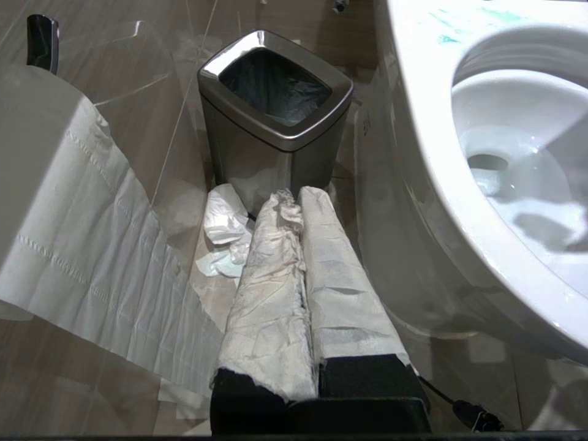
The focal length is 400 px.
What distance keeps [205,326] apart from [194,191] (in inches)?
12.61

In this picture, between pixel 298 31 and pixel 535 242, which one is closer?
pixel 535 242

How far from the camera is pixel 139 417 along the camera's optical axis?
55.4cm

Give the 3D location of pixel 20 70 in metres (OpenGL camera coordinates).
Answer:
(-0.121, 0.067, -0.166)

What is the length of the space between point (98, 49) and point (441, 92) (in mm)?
363

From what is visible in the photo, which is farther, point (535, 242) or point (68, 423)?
point (535, 242)

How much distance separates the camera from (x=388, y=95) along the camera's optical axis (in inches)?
20.78

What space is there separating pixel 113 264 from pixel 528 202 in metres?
0.587

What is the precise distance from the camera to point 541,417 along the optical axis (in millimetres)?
711

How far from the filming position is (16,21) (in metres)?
0.246

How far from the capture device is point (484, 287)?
38.7 cm

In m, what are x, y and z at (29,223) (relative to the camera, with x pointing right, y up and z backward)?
(-0.106, -0.001, -0.150)

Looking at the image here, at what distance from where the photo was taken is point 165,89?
1.784 feet

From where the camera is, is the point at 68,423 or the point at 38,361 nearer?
the point at 38,361

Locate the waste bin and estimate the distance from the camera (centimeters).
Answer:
(274, 105), 75.0 centimeters

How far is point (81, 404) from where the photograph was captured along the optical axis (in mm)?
379

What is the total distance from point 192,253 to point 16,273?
653 millimetres

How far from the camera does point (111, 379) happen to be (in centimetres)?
44.4
